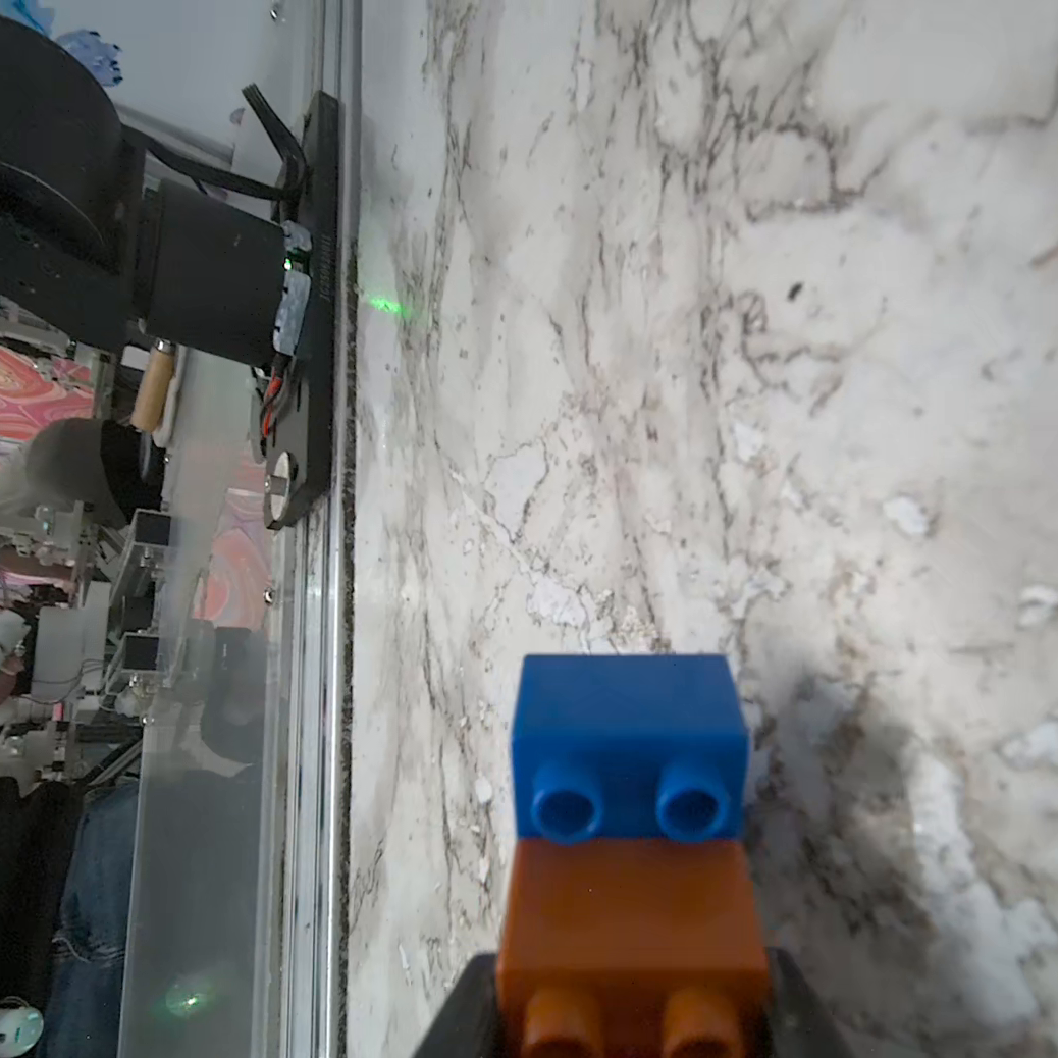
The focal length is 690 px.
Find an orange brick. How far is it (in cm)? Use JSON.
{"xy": [630, 919], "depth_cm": 8.5}
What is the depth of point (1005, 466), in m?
0.09
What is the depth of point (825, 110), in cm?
11.4
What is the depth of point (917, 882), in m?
0.09
